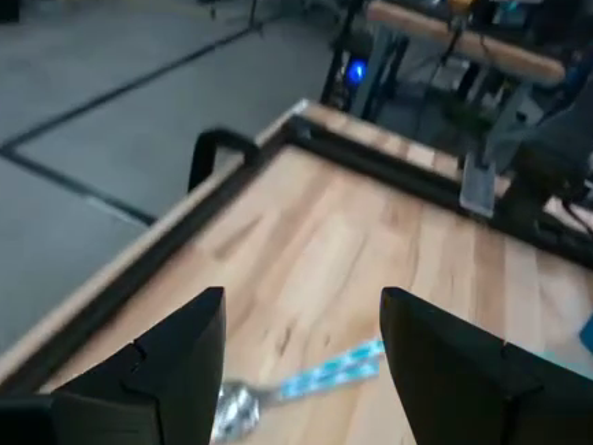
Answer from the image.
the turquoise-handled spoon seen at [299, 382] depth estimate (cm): 38
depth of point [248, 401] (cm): 35
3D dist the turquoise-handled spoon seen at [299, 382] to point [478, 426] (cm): 33
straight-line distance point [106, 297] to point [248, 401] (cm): 16
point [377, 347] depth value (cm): 43
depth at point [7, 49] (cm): 249
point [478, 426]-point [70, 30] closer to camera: point [478, 426]
